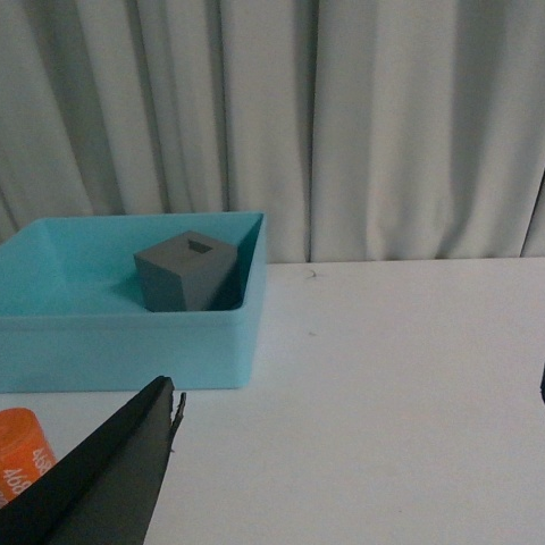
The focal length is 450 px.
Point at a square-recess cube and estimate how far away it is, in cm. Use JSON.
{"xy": [187, 271], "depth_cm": 50.7}
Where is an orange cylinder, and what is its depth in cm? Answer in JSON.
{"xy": [9, 451], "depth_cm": 31.2}
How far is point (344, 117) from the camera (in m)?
0.56
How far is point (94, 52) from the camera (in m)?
0.52
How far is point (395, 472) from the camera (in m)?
0.38
